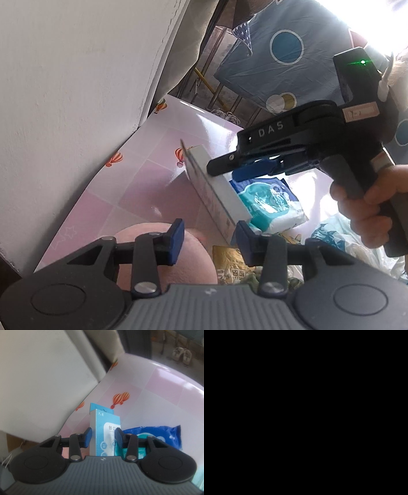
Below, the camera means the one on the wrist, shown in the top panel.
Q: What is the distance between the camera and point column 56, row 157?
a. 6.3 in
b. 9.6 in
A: a
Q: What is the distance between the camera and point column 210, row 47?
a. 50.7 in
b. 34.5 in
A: a
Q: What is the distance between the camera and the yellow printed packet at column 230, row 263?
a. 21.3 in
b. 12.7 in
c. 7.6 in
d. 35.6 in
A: c
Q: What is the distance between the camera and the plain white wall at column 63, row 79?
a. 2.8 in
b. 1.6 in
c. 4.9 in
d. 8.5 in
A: c
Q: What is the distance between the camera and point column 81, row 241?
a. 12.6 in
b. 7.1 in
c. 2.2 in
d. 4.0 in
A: b
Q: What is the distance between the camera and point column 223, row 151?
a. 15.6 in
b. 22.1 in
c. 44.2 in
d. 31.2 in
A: a
